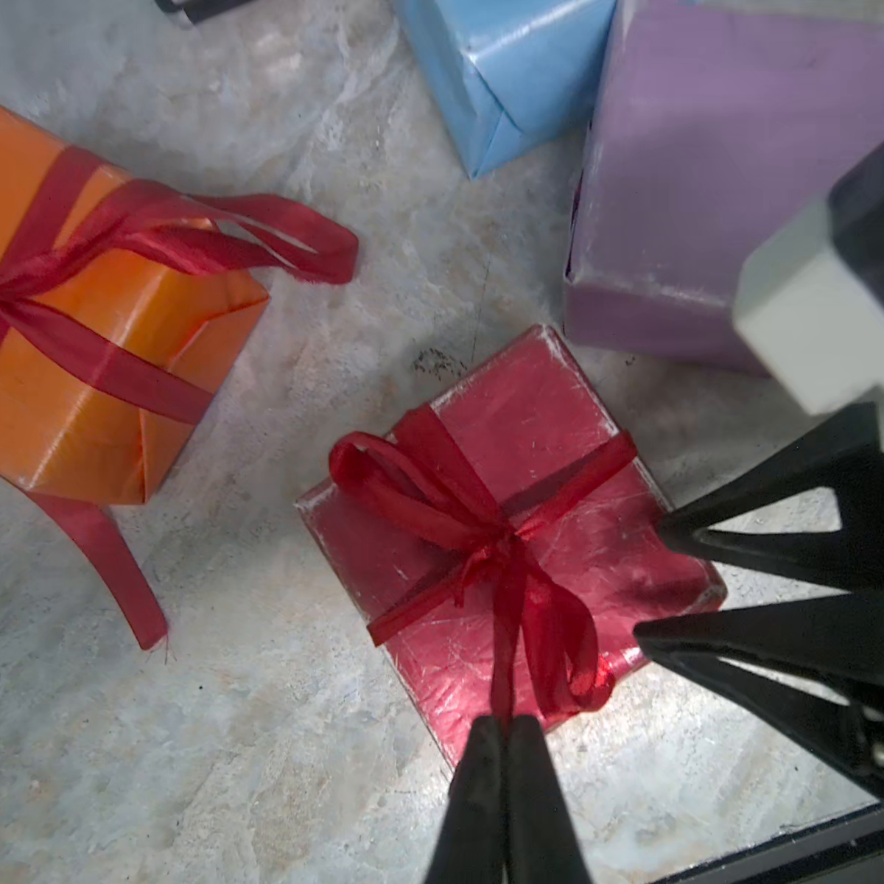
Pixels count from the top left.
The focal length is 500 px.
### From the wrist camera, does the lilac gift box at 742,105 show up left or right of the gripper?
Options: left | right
right

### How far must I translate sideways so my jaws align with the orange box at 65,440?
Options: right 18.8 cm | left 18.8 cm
left 18.8 cm

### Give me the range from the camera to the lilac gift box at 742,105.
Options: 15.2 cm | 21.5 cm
21.5 cm

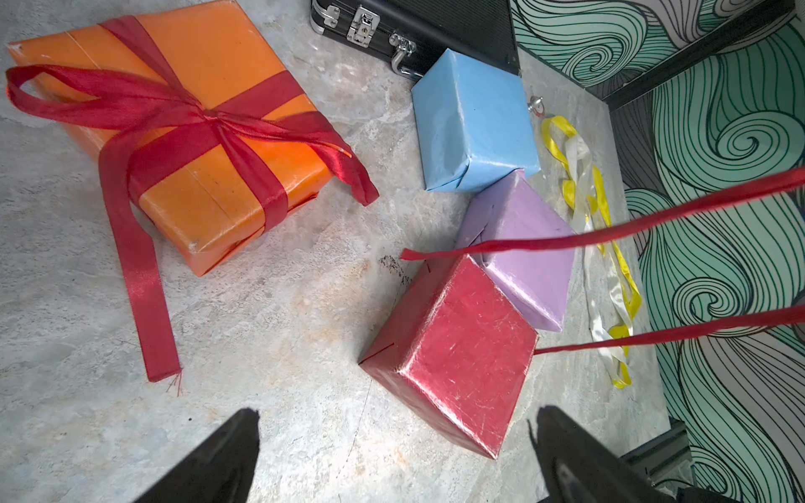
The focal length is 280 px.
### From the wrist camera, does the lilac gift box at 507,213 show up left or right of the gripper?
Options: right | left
right

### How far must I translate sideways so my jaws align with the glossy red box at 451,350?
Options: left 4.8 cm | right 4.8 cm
right 4.8 cm

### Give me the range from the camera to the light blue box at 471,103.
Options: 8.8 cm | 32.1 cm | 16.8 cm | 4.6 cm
32.1 cm

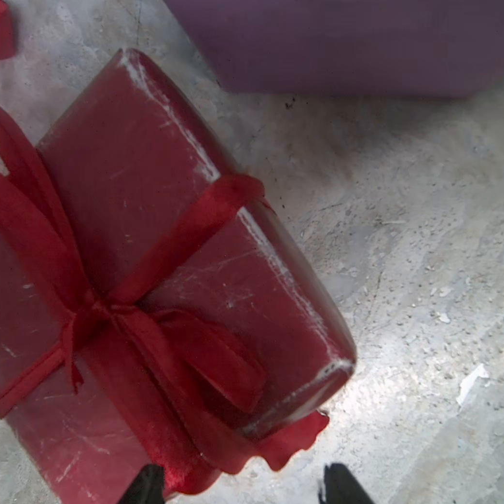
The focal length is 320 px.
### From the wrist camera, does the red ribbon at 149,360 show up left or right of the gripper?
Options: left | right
left

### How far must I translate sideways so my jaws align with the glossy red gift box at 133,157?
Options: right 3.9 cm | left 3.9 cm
left 3.9 cm

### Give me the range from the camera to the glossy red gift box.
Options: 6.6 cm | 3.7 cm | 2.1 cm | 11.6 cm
11.6 cm

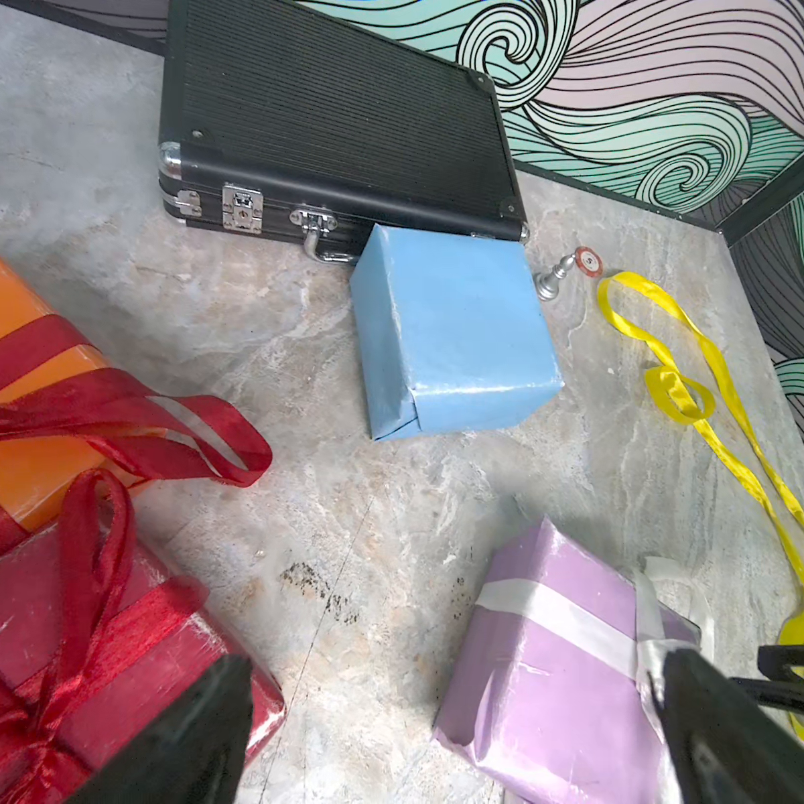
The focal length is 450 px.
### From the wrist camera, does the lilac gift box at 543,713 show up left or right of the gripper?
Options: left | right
right

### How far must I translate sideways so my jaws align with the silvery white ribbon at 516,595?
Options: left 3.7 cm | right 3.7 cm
right 3.7 cm

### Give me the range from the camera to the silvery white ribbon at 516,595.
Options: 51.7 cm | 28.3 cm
28.3 cm

